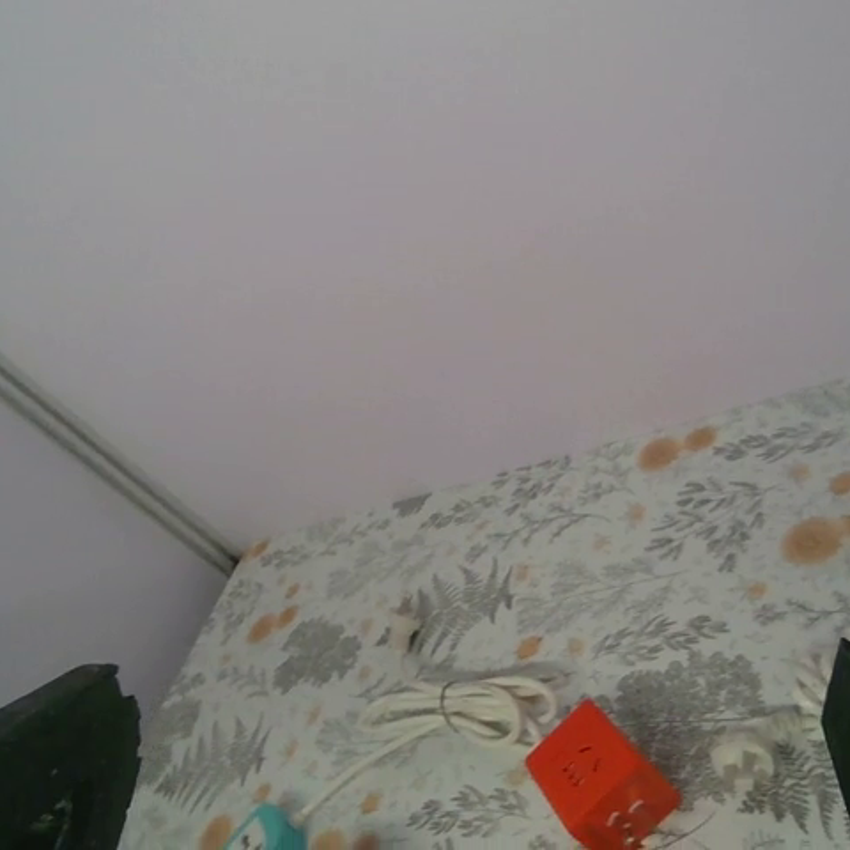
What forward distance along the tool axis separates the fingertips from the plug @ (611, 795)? That'd be 232 millimetres.
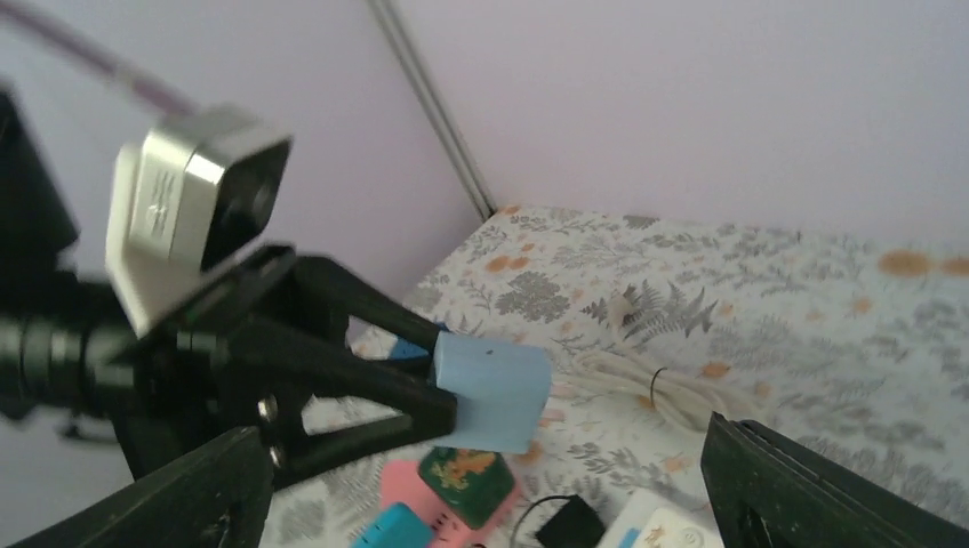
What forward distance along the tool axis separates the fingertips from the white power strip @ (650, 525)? That'd be 136 millimetres.
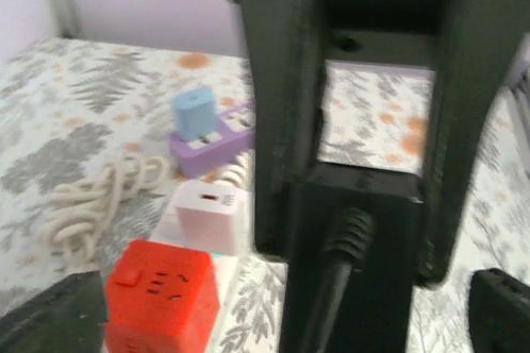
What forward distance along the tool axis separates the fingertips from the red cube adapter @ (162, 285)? That'd be 143 millimetres.
